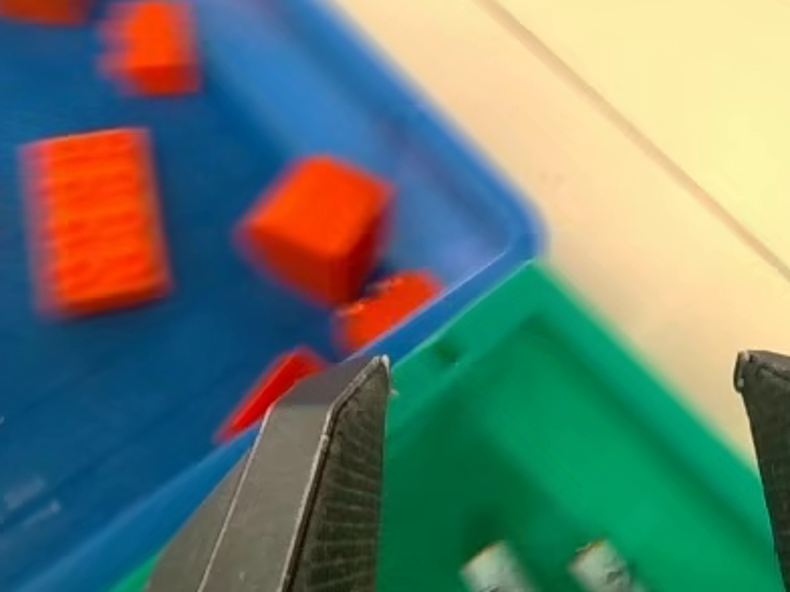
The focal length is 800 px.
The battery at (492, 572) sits 21.6 centimetres from the camera.
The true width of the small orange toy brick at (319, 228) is 3.8 centimetres.
